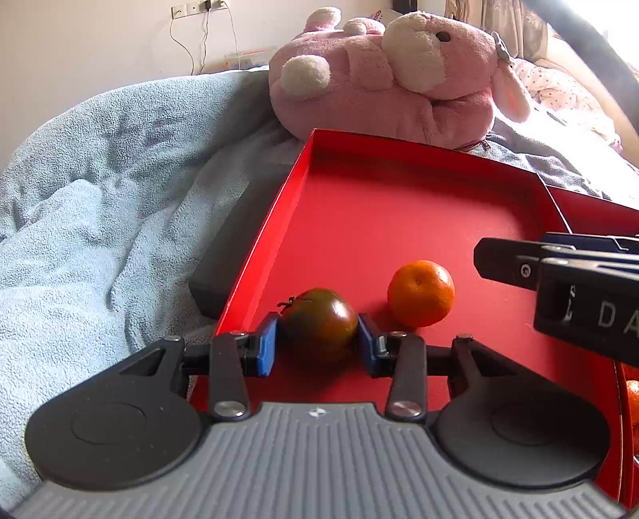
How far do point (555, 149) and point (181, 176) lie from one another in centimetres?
57.2

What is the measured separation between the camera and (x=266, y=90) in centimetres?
43.4

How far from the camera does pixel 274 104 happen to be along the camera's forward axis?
1.229 feet

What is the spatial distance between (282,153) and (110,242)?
248 millimetres

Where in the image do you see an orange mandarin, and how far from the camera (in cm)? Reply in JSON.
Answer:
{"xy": [421, 292], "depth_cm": 15.5}

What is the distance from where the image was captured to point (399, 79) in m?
0.338

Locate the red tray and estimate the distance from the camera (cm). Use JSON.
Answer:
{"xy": [399, 208], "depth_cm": 23.7}

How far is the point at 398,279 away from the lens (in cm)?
16.7

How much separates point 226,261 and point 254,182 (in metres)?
0.104

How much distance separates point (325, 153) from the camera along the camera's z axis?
0.277 meters

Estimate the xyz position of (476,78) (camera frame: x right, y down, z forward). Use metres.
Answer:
(0.213, -0.235, 0.316)

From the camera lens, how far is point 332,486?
0.039 meters

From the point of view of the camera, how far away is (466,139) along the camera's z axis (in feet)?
1.254

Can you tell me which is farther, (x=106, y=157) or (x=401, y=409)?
(x=106, y=157)

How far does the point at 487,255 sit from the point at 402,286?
53mm

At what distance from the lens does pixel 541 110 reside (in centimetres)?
79.9

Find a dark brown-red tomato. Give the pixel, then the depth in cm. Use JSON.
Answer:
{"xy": [320, 321], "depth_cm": 13.1}

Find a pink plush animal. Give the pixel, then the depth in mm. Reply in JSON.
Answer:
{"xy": [391, 76], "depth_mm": 333}

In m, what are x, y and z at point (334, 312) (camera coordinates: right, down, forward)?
(0.007, 0.028, 0.133)

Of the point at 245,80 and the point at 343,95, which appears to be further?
the point at 245,80

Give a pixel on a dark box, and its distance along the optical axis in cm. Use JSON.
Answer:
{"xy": [236, 248], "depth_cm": 21.6}

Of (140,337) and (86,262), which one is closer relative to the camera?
(140,337)

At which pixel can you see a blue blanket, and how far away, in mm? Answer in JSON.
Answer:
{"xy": [100, 208], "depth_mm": 282}
